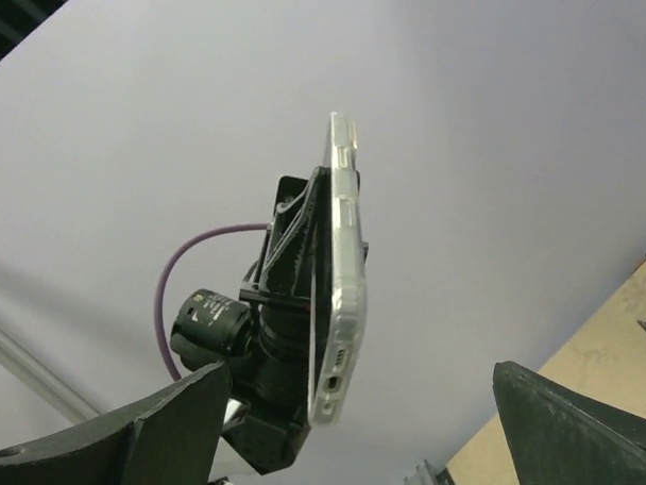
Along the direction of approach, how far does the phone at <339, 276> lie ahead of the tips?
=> ~11 mm
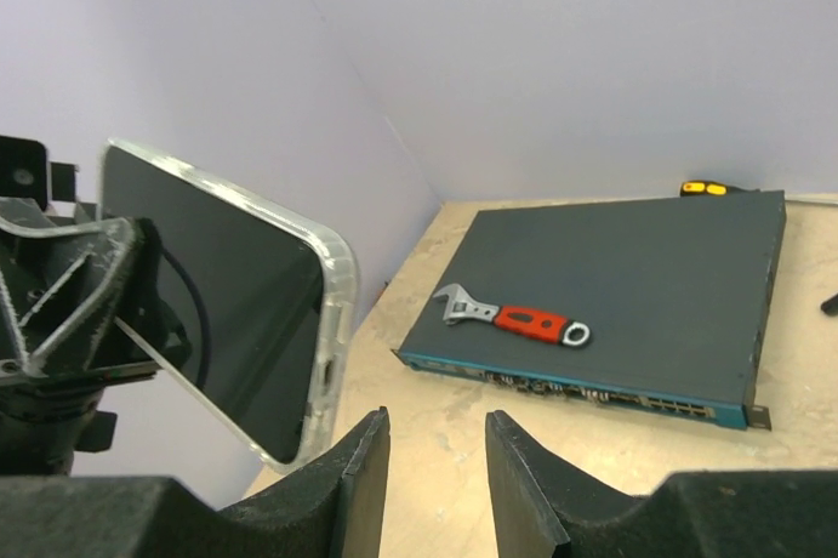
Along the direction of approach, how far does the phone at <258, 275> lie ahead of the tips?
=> ~25 mm
